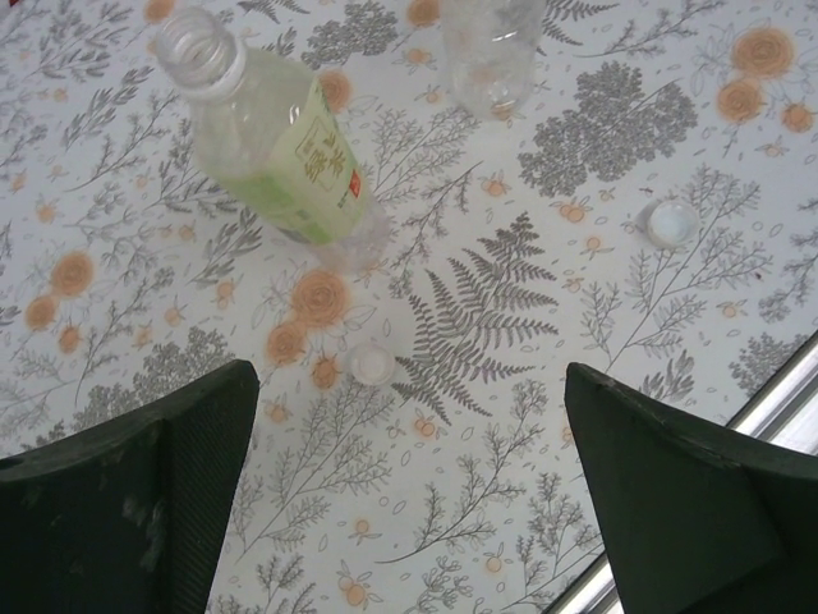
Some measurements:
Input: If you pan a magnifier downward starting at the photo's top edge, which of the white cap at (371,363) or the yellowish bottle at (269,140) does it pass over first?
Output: the yellowish bottle
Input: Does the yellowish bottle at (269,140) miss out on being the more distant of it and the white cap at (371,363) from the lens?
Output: yes
